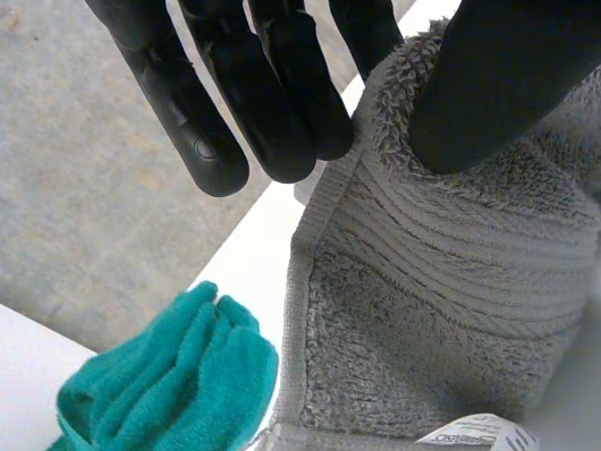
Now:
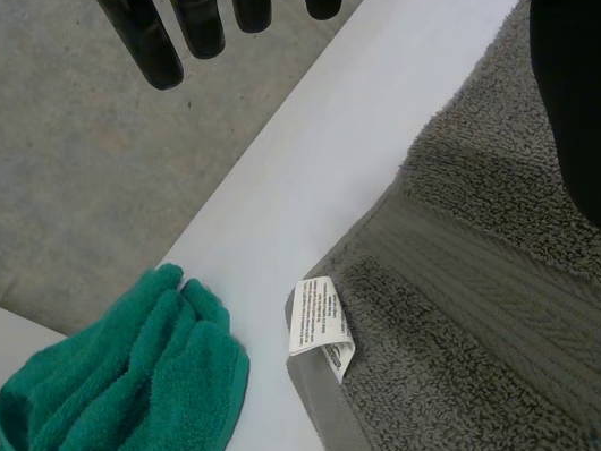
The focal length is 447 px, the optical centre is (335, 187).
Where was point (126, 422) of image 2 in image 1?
[177, 404]
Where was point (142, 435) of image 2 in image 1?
[191, 414]
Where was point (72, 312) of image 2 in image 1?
[107, 333]
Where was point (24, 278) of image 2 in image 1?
[68, 301]
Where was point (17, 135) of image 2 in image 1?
[71, 173]
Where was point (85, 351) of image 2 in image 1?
[138, 352]
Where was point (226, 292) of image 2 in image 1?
[255, 306]
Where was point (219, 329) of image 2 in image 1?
[252, 331]
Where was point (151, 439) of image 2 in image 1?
[200, 414]
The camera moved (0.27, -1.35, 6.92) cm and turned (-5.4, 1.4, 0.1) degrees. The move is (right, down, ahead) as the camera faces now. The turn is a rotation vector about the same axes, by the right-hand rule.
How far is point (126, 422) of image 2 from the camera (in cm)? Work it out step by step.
In image 1: (177, 404)
Lens distortion: small
Without the rotation = (177, 404) rotated by (5.4, -1.4, -0.1) degrees = (172, 356)
Shift in y = 356 - 422 = -66 px
Pixels from centre = 356 - 187 = 169 px
Depth = (focal length * move down - pixels from centre * move ahead) / shift = (447 * (-1.35) - 169 * 6.92) / (-66) = (-603.45 - 1169.48) / (-66) = -1772.93 / (-66) = 26.9 cm
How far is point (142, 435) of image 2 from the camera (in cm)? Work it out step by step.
In image 1: (191, 414)
Lens distortion: small
Without the rotation = (191, 414) rotated by (5.4, -1.4, -0.1) degrees = (186, 365)
Shift in y = 365 - 435 = -70 px
Pixels from centre = 365 - 187 = 178 px
Depth = (focal length * move down - pixels from centre * move ahead) / shift = (447 * (-1.35) - 178 * 6.92) / (-70) = (-603.45 - 1231.76) / (-70) = -1835.21 / (-70) = 26.2 cm
